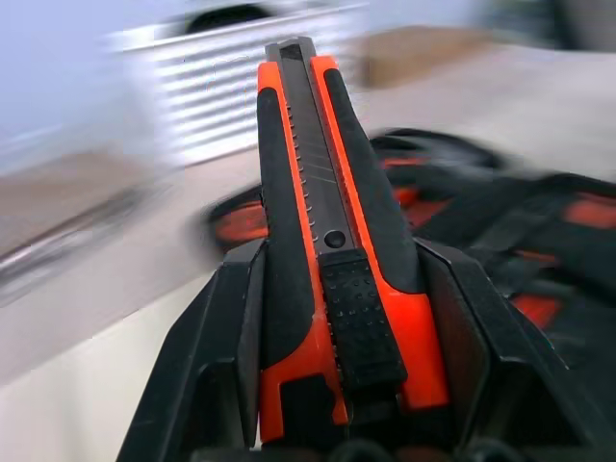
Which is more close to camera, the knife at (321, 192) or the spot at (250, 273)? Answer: the spot at (250, 273)
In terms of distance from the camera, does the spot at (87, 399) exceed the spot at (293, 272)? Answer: yes
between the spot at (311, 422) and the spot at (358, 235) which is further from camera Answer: the spot at (358, 235)
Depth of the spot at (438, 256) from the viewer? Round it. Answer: 8 centimeters
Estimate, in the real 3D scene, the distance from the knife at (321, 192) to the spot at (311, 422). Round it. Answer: 6 centimeters
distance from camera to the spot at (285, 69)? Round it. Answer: 14 centimeters
